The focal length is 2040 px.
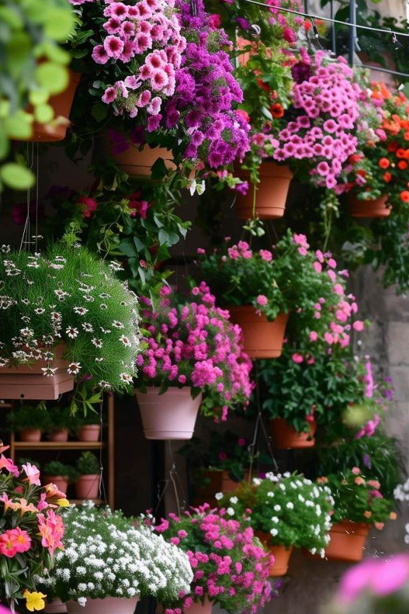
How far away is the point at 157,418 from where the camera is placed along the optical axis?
7232mm

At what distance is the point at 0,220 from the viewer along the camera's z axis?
10.7 metres

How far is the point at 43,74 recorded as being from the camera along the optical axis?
1.68 m

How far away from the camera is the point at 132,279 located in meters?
6.27

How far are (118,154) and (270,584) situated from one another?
8.93 ft

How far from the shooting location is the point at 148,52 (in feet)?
18.3

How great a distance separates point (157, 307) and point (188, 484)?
10.3ft

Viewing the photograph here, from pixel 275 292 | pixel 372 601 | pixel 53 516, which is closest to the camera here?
pixel 372 601

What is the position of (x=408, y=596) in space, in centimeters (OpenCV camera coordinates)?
(16, 22, 157)

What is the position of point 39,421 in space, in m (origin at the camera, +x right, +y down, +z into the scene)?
(-0.78, 0.54, 9.69)

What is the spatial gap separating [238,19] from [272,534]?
2033 mm

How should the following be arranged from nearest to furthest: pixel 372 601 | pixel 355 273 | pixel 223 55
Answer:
1. pixel 372 601
2. pixel 223 55
3. pixel 355 273

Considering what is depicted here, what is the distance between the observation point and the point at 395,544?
960 cm

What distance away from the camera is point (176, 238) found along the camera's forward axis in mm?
6393

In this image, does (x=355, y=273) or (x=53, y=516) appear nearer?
(x=53, y=516)

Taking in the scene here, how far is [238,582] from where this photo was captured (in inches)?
282

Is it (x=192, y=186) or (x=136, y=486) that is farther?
(x=136, y=486)

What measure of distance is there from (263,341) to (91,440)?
2.11 meters

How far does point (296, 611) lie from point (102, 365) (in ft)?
14.9

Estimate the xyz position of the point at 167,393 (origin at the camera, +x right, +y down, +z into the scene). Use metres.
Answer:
(-0.13, 0.30, 7.14)

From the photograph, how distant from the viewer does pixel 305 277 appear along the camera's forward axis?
8142 mm

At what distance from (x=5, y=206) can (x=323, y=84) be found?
8.42 ft

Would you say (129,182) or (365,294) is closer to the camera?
(129,182)
